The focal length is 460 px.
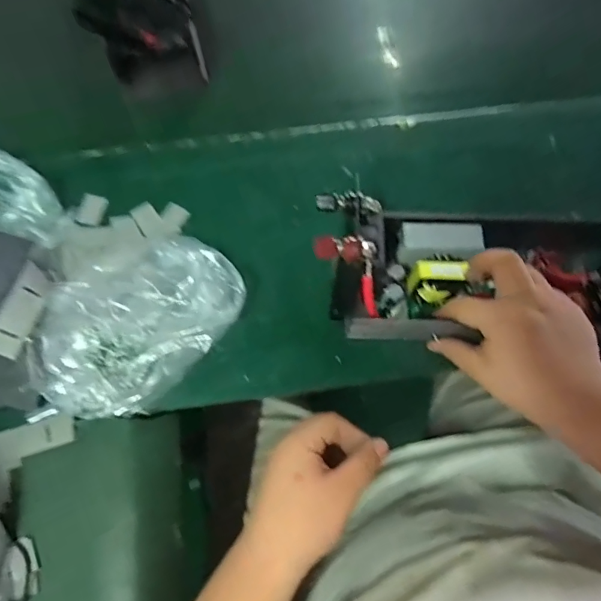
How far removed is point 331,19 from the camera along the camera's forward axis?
1.411m

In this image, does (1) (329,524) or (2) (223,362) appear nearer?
(1) (329,524)

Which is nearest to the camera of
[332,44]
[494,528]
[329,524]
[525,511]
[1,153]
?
[329,524]

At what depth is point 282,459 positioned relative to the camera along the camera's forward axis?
33.4cm

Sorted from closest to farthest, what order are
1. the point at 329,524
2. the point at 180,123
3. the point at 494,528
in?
1. the point at 329,524
2. the point at 494,528
3. the point at 180,123

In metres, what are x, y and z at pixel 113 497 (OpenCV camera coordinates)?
(-0.164, 0.173, 0.402)

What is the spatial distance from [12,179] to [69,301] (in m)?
0.148

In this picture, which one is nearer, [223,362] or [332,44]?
[223,362]

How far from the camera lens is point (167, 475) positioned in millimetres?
400

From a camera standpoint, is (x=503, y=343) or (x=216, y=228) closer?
(x=503, y=343)

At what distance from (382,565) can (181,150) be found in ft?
1.493

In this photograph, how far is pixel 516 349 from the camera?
345 millimetres

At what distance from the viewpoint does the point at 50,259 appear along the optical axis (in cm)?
44.2

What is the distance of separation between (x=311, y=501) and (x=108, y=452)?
193 millimetres

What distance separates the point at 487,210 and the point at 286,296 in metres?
0.263

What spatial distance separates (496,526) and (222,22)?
1410mm

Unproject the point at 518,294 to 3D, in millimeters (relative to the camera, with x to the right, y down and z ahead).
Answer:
(163, -5, 343)

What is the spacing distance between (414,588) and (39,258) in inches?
16.77

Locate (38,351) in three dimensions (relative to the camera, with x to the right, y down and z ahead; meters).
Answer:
(-0.225, 0.044, 0.394)

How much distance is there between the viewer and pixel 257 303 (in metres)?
0.442

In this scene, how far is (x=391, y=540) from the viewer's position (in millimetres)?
397

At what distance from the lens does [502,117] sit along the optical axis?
51.5 centimetres

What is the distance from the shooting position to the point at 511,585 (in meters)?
0.301
